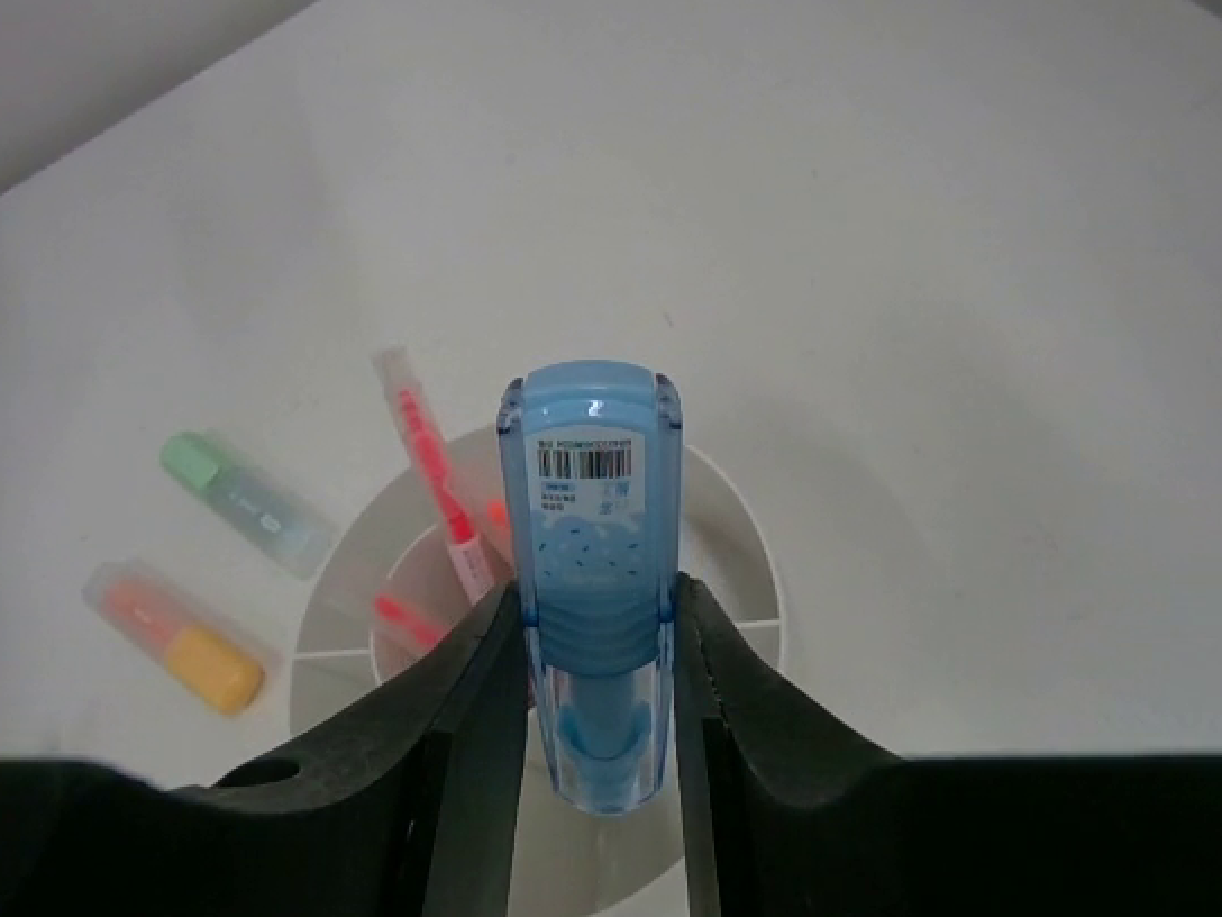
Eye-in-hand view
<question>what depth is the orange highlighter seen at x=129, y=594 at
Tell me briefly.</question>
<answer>0.399m.</answer>
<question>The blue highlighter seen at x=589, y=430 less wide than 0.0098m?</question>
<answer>no</answer>
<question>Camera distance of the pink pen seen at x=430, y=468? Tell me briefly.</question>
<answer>It's 0.217m away.</answer>
